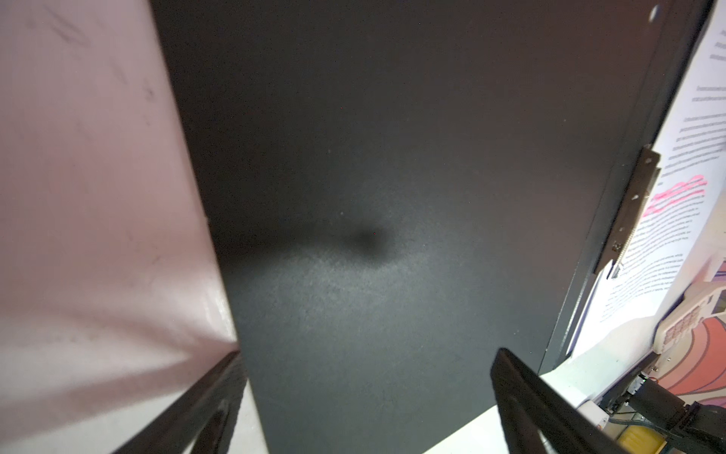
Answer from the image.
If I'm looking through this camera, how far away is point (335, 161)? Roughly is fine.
In camera coordinates, point (335, 161) has a depth of 8 centimeters.
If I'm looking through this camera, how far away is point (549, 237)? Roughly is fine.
In camera coordinates, point (549, 237) has a depth of 16 centimeters.
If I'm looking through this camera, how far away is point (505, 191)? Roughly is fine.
In camera coordinates, point (505, 191) has a depth of 13 centimeters.
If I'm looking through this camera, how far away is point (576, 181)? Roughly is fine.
In camera coordinates, point (576, 181) has a depth of 15 centimeters.
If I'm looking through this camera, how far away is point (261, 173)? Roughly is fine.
In camera coordinates, point (261, 173) has a depth of 7 centimeters.
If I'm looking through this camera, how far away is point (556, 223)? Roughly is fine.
In camera coordinates, point (556, 223) has a depth of 16 centimeters.
